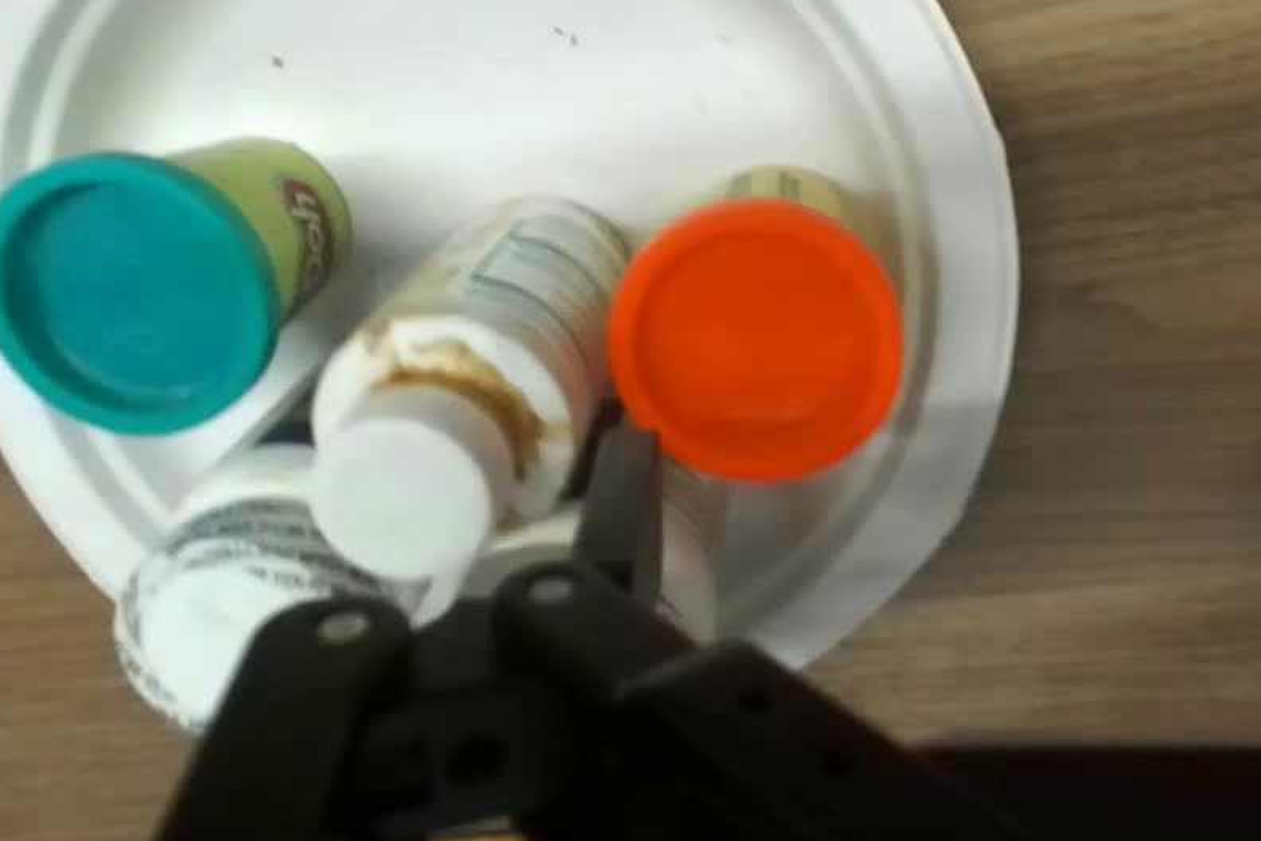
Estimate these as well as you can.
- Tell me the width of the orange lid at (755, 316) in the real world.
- 4.9 cm
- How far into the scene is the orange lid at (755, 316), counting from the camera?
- 19.8 cm
